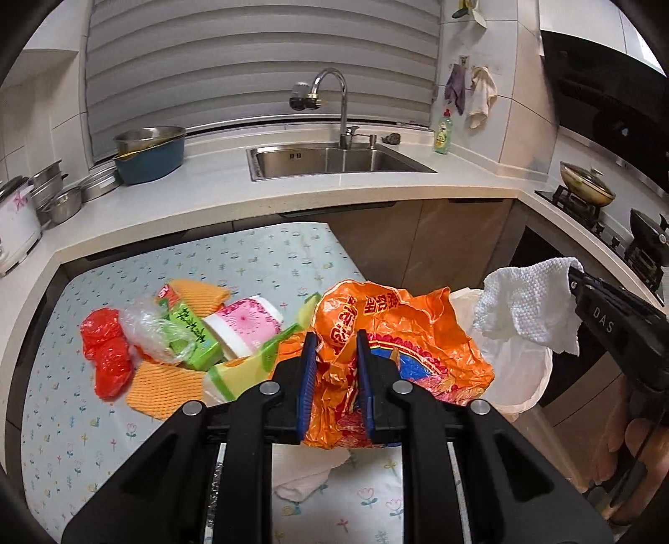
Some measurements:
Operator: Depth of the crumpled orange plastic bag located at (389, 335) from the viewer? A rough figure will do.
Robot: Roughly 12 centimetres.
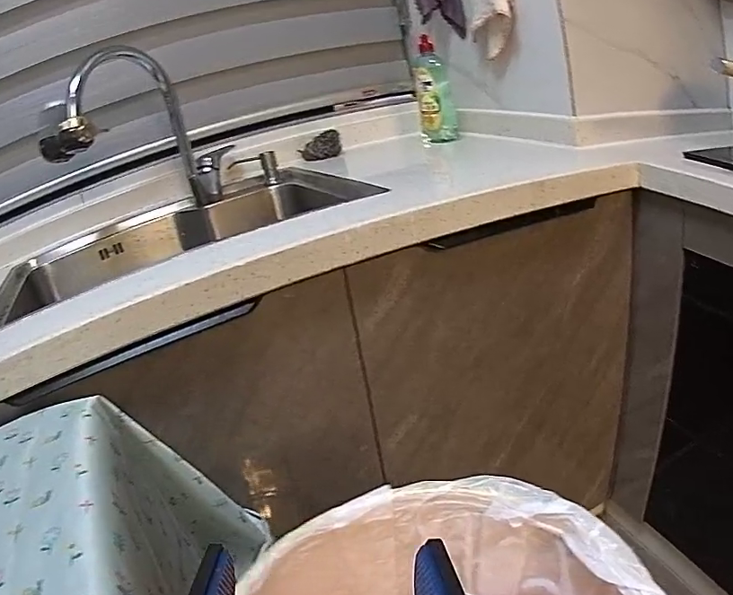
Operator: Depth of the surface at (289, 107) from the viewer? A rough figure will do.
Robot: Roughly 117 centimetres.
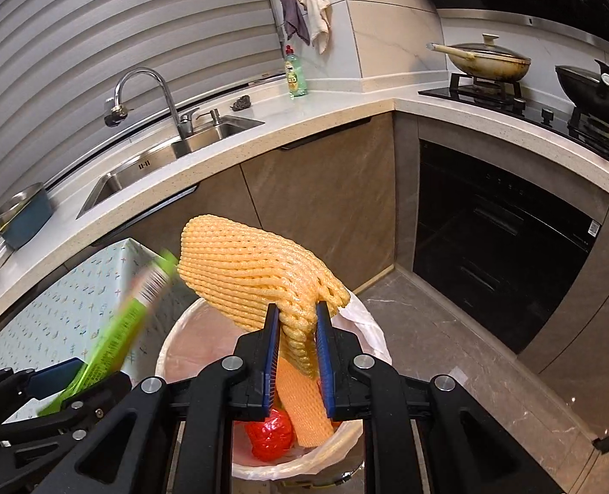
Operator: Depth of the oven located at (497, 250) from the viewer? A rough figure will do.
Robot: Roughly 63 centimetres.
